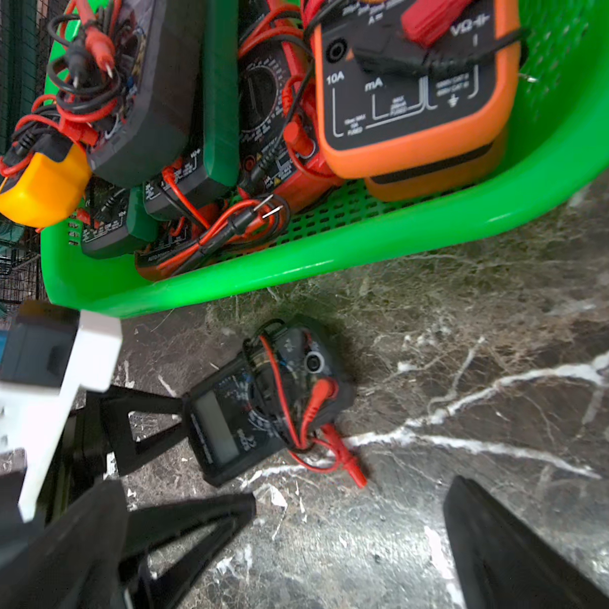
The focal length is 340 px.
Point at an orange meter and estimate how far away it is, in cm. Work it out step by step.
Location: (414, 106)
Edges: (316, 99), (513, 99)
Span in the image = 513 - 316 = 197 px
Physical span ~ 7.5 cm
Depth = focal length * physical span / span in the image = 340 * 7.5 / 197 = 12.9 cm
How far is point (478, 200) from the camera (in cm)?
11.7
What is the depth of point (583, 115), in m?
0.105
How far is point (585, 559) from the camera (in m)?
0.168
